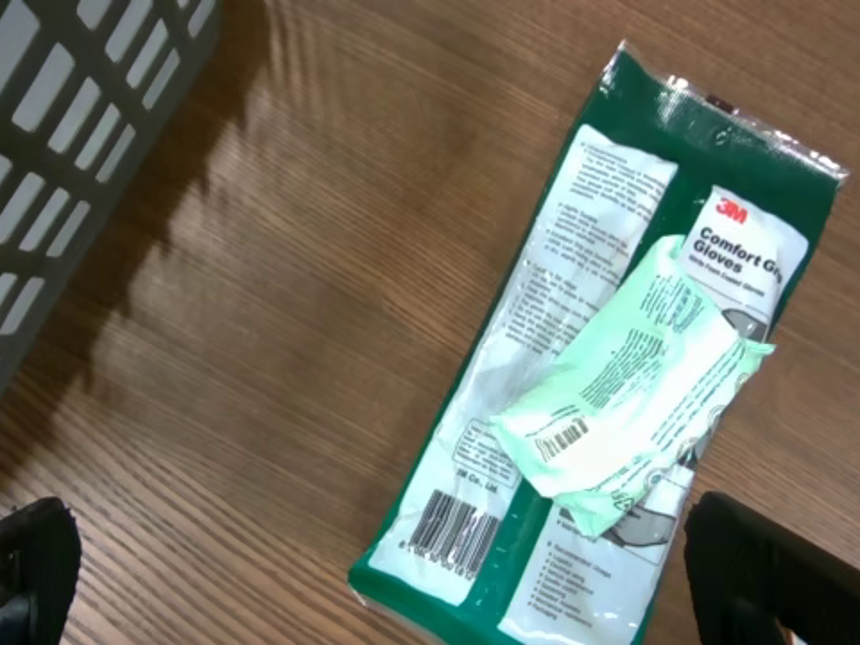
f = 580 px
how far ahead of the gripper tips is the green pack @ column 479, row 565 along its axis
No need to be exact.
12 centimeters
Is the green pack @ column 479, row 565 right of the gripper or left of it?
right
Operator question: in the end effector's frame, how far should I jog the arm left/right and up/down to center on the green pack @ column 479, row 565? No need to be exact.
4 centimeters right, then 15 centimeters down
